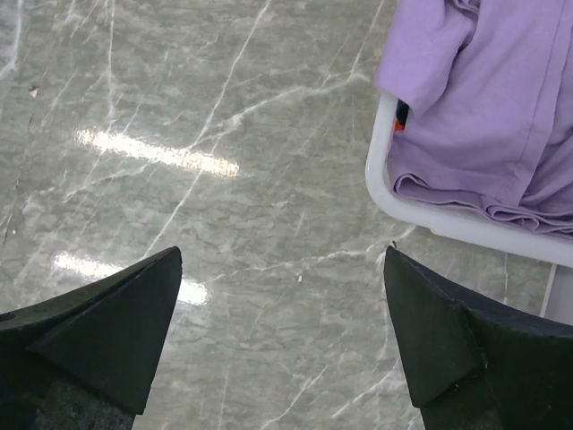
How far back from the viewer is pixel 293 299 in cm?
38.5

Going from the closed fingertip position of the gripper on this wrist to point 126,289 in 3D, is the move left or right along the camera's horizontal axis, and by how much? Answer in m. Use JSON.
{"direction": "left", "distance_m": 0.044}

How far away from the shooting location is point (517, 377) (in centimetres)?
6.1

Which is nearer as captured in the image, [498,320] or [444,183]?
[498,320]

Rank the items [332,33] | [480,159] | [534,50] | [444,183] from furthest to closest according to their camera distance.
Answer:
1. [332,33]
2. [444,183]
3. [480,159]
4. [534,50]

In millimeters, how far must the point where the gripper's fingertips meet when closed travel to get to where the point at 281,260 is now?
238

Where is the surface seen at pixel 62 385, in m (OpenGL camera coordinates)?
(-0.050, -0.037, -0.075)

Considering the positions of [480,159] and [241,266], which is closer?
[480,159]

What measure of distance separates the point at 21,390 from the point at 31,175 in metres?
0.419

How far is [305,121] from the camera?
1.253 ft

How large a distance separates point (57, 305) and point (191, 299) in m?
0.315

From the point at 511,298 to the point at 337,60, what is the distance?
0.318 metres

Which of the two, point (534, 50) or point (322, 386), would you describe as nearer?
point (534, 50)

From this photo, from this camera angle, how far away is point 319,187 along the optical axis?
0.382 m

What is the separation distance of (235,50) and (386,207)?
246mm

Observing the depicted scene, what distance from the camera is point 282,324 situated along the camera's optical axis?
385mm

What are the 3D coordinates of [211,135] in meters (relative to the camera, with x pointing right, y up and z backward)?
(-0.090, 0.085, -0.386)

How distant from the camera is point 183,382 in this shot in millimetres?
390

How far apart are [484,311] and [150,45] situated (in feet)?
1.388

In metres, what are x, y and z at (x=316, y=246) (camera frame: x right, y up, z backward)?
(0.025, -0.036, -0.383)

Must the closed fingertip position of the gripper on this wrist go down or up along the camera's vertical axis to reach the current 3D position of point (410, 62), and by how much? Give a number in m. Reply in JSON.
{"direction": "up", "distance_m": 0.127}

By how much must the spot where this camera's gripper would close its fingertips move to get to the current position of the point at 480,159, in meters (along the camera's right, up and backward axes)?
(0.159, 0.063, -0.139)

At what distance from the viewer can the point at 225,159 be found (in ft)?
1.266

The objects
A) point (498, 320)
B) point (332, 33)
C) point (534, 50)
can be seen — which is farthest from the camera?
point (332, 33)

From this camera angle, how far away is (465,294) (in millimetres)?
96

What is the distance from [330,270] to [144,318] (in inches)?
11.18

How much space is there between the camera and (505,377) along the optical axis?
0.211 ft
